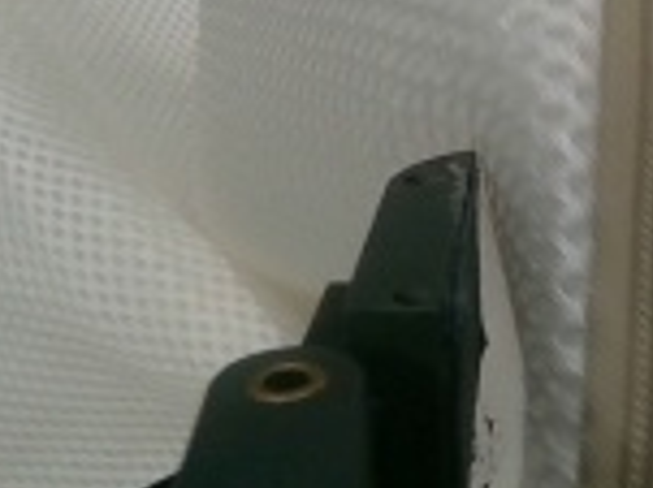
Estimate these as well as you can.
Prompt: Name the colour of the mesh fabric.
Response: White

Prompt: does the camera sit more than 0.2 m from the spot at (624, 32)
Answer in JSON.
Response: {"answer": false}

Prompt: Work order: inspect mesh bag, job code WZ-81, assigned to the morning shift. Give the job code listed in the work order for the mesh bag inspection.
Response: WZ-81

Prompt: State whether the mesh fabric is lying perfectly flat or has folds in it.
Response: The mesh fabric has folds in it.

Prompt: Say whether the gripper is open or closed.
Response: It can't be told from this photo, as only part of the gripper is in view.

Prompt: How far does the zip seen at (637, 118) lie from the point of view of this shot in meters? Answer in JSON.
Response: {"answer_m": 0.10}

